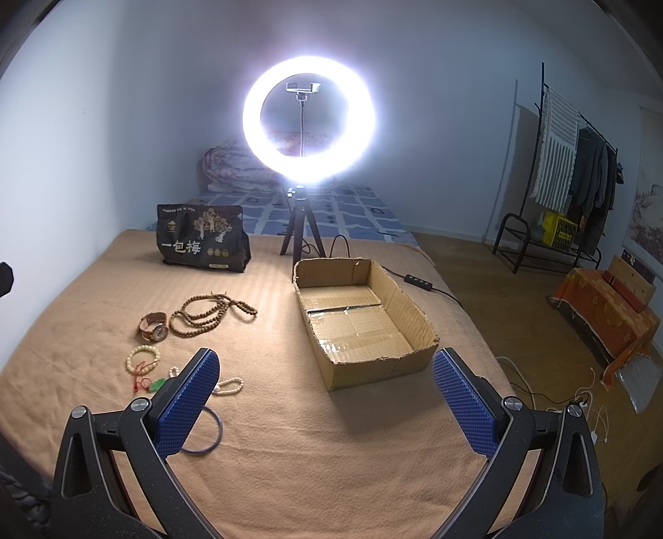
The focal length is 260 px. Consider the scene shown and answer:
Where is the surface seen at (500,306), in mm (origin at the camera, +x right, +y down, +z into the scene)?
(929, 163, 1132)

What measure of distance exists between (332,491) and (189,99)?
137.7cm

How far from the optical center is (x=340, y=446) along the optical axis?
0.807 ft

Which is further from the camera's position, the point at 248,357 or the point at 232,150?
the point at 232,150

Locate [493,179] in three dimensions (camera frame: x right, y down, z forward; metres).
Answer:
(1.353, -0.780, 1.648)

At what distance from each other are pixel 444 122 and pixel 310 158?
1.572m

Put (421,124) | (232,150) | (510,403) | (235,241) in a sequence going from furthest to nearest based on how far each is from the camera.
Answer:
1. (421,124)
2. (232,150)
3. (235,241)
4. (510,403)

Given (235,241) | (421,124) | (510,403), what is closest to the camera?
(510,403)

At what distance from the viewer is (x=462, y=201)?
176.5 cm

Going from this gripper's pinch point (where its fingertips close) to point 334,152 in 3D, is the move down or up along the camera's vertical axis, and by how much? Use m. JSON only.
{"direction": "up", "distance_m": 0.274}

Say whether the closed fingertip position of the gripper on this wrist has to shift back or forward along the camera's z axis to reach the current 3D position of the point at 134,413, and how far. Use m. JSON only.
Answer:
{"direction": "back", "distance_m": 0.075}

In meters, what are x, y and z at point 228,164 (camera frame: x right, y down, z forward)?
(-0.493, -0.558, 1.127)

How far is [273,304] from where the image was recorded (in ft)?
1.521

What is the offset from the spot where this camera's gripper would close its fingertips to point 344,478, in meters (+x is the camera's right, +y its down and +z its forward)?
(0.018, 0.182, 0.082)

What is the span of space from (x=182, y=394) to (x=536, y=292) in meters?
1.879

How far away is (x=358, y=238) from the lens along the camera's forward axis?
80.8cm

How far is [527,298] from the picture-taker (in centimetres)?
121.6

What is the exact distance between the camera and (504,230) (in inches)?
72.33

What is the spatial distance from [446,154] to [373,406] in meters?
1.853

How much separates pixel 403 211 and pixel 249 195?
3.813 feet

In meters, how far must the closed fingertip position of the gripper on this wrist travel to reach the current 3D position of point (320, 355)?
0.201

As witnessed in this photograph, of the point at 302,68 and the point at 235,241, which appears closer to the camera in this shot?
the point at 302,68

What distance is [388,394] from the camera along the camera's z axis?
315 millimetres

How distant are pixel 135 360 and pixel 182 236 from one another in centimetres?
31.4

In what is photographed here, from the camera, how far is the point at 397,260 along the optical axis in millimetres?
682

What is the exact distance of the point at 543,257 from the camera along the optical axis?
1.788 metres

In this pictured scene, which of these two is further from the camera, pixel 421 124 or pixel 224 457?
pixel 421 124
